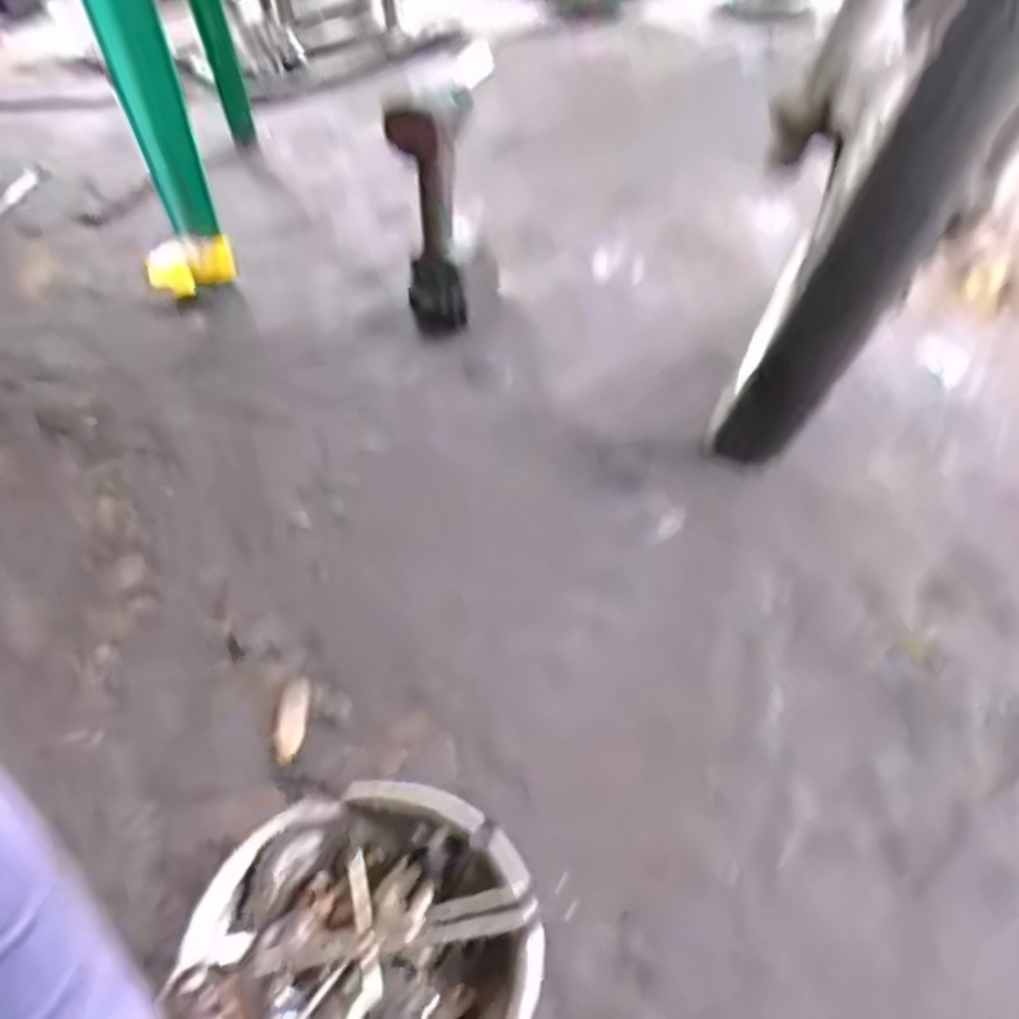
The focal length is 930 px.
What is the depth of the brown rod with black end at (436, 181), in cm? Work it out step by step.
Edge pixels: (413, 105), (446, 332)
True span ≈ 25.2 cm
Apparent span = √((446 − 413)² + (332 − 105)²) = 229 px
Depth = focal length × true span ÷ apparent span = 930 × 25.2 ÷ 229 = 102.3 cm
